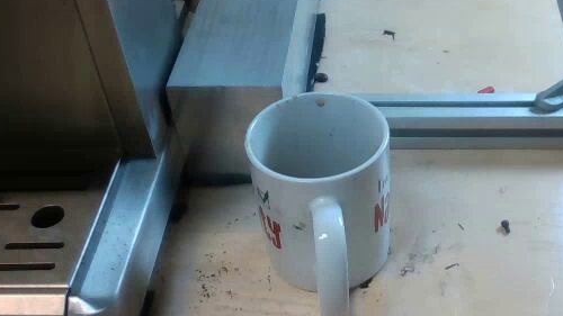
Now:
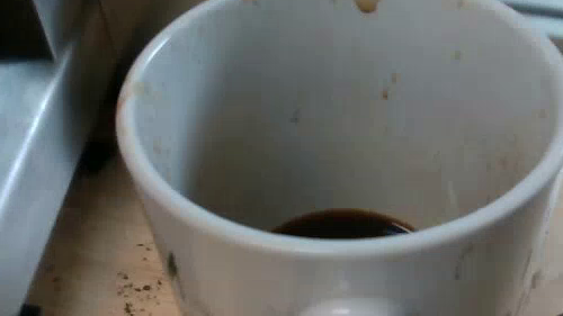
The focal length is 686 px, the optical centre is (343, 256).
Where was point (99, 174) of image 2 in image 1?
[179, 221]
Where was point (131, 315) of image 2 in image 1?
[205, 289]
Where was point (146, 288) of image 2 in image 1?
[212, 275]
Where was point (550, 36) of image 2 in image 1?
[434, 115]
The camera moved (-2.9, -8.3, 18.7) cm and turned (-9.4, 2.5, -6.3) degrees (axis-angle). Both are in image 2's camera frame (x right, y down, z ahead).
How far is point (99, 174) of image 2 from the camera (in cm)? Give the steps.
Match in image 1: (179, 221)
Lens distortion: small
Corrected for the turn = (179, 221) rotated by (9.4, -2.5, 6.3) degrees = (154, 85)
Shift in y = 85 - 174 = -89 px
Pixels from centre = 85 - 256 = -171 px
Depth = (focal length * move down - pixels from centre * move ahead) / shift = (686 * (-8.3) - (-171) * 18.7) / (-89) = (-5693.8 - (-3197.7)) / (-89) = -2496.1 / (-89) = 28.0 cm
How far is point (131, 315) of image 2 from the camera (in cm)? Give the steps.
Match in image 1: (205, 289)
Lens distortion: small
Corrected for the turn = (205, 289) rotated by (9.4, -2.5, 6.3) degrees = (176, 159)
Shift in y = 159 - 315 = -156 px
Pixels from centre = 159 - 256 = -97 px
Depth = (focal length * move down - pixels from centre * move ahead) / shift = (686 * (-8.3) - (-97) * 18.7) / (-156) = (-5693.8 - (-1813.9)) / (-156) = -3879.9 / (-156) = 24.9 cm
